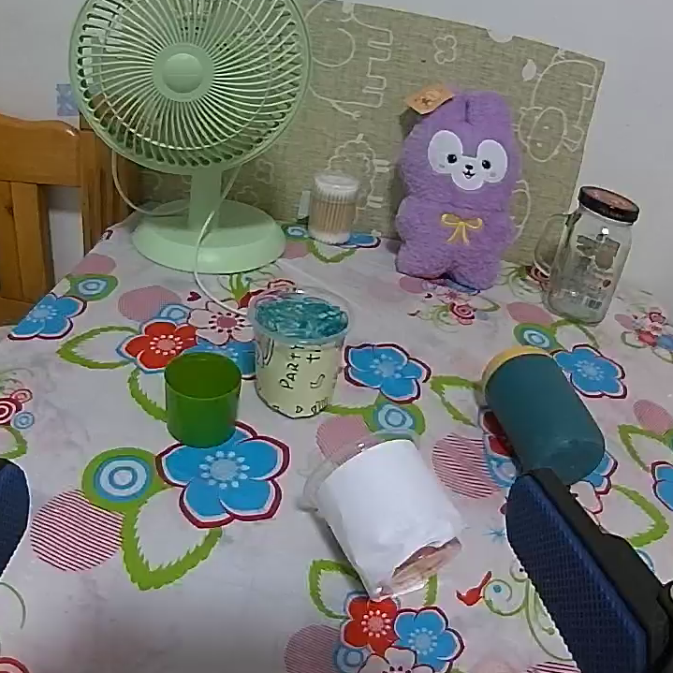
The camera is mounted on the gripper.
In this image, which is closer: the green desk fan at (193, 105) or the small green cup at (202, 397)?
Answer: That's the small green cup.
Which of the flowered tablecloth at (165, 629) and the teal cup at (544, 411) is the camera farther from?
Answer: That's the teal cup.
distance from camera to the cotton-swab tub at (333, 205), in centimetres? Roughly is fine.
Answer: The camera is 67 cm from the cotton-swab tub at (333, 205).
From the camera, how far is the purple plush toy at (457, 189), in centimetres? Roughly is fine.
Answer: 59 cm or so.
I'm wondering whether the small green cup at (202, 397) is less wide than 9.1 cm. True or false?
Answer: true
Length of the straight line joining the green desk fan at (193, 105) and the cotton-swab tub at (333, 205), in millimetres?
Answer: It comes to 248 mm.
